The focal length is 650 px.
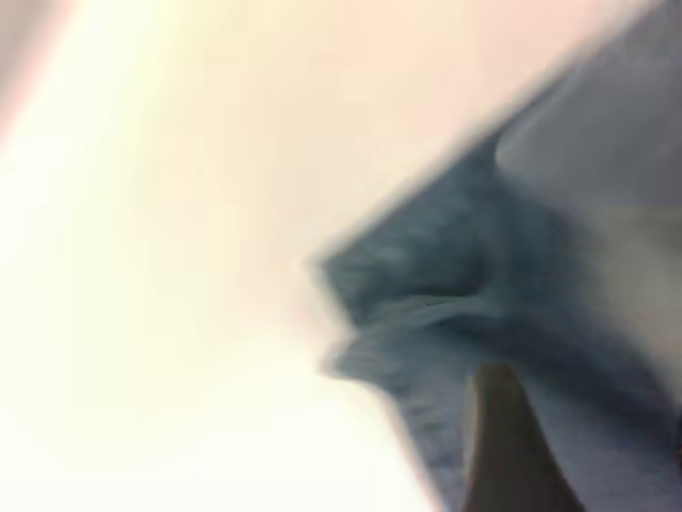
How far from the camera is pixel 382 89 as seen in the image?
31.6 centimetres

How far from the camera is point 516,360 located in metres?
0.27

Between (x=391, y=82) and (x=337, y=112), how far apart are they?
30 mm

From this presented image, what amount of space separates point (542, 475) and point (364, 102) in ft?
0.84

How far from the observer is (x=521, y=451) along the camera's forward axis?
0.09 m

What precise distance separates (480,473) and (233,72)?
0.980 feet

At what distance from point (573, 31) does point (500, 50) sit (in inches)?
1.24

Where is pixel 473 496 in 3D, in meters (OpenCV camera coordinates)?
(0.016, 0.030, 0.084)

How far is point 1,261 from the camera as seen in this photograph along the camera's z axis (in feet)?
1.32

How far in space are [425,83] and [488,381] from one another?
217 millimetres

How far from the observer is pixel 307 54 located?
33.2 centimetres

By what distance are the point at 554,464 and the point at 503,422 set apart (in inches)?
0.43

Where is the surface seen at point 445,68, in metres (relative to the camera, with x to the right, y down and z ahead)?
(0.045, -0.091, 0.306)

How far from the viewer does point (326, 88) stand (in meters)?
0.33

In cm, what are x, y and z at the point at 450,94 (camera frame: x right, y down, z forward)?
(4.7, -7.8, 30.4)

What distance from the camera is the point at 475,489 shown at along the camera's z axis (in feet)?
0.28

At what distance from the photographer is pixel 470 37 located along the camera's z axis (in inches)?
11.95

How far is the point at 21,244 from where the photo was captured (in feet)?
1.31
